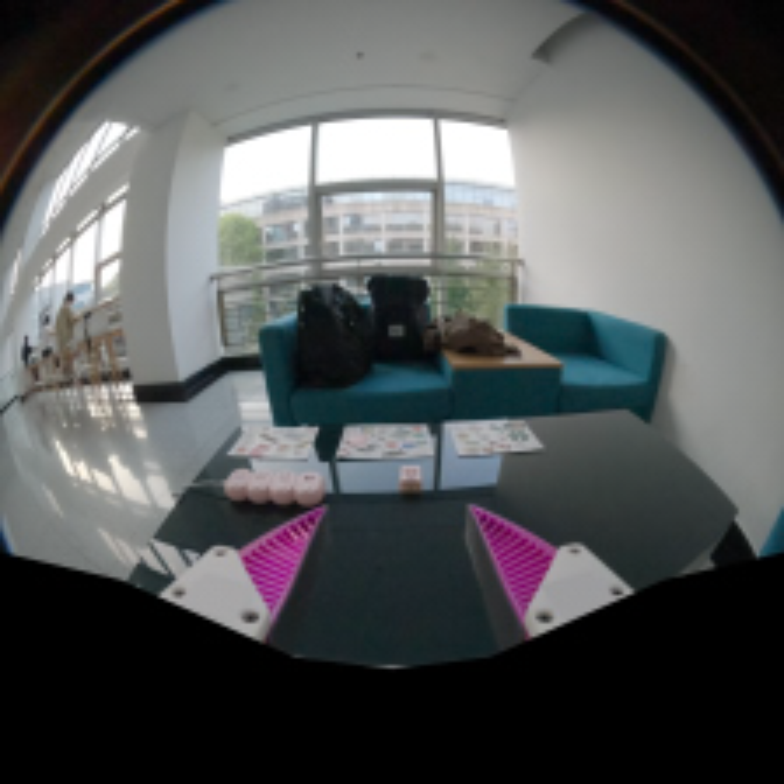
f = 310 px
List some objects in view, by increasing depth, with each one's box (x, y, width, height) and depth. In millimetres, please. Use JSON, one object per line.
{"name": "pink cube", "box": [224, 469, 28, 31], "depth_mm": 496}
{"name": "pink cube", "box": [294, 472, 32, 36], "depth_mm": 501}
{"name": "pink cube", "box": [270, 472, 24, 32], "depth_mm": 509}
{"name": "pink cube", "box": [248, 472, 25, 32], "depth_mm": 512}
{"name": "pink cube", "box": [399, 466, 25, 28], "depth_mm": 531}
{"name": "printed paper sheet", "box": [228, 427, 90, 35], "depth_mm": 711}
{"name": "printed paper sheet", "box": [448, 420, 94, 38], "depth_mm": 714}
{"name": "printed paper sheet", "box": [336, 424, 98, 34], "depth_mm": 719}
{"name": "black backpack", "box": [298, 284, 76, 104], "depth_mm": 1064}
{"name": "wooden side table", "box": [441, 332, 123, 88], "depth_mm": 1088}
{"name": "teal sofa", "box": [259, 315, 193, 112], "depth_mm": 1104}
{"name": "brown bag", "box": [424, 312, 94, 45], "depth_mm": 1157}
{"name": "teal sofa", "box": [504, 304, 161, 116], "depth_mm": 1407}
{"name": "black backpack", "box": [368, 276, 62, 84], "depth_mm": 1452}

